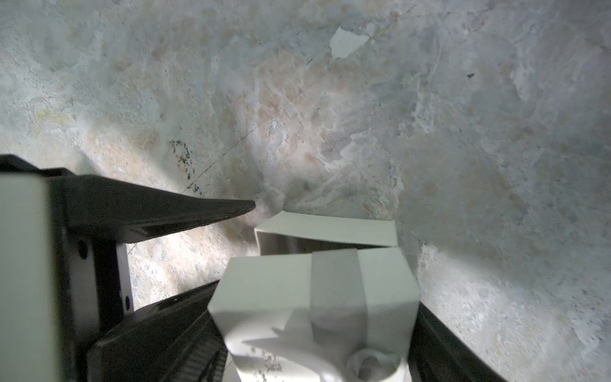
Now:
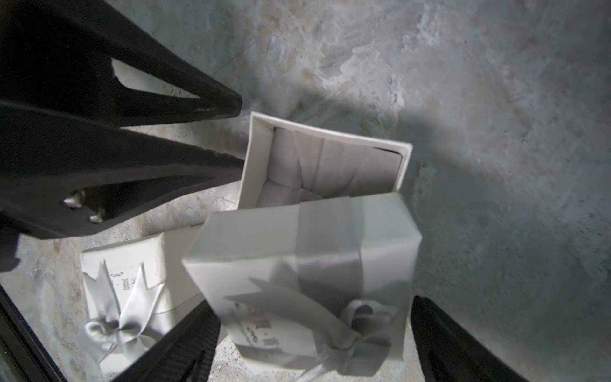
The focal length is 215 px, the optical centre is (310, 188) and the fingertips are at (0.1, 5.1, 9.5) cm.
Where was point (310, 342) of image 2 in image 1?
out of view
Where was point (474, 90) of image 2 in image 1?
[470, 176]
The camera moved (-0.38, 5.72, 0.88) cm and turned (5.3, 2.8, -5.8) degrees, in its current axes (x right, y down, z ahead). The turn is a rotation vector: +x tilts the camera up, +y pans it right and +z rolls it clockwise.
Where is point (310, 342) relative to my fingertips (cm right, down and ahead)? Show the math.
Match in image 1: out of view, so can't triangulate
Depth by eye ≈ 8.0 cm
Right of the camera ≈ 0.0 cm
Down from the camera ≈ 5.3 cm
Offset = (right, down, depth) - fingertips = (0.0, 5.3, 8.0) - (0.1, 5.1, 9.5) = (-0.1, 0.2, -1.5) cm
Between the fingers? yes
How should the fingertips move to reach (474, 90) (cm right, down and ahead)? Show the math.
Match in image 1: (470, 176)
Lens distortion: small
Without the rotation = (470, 176) rotated by (-5.3, -2.8, 5.8) degrees = (454, 211)
Shift in y = 211 - 90 = 121 px
Pixels from centre = 211 - 188 = 23 px
Depth = (focal length × move down - pixels from centre × move ahead) / shift = (215 × 5.72 - 23 × 0.88) / 121 = (1229.8 - 20.24) / 121 = 1209.56 / 121 = 10.0 cm
Right of the camera ≈ 7.6 cm
Down from the camera ≈ -4.3 cm
Offset = (right, down, depth) - fingertips = (7.6, -4.3, 10.0) - (0.1, 5.1, 9.5) = (7.5, -9.4, 0.5) cm
Between the fingers? no
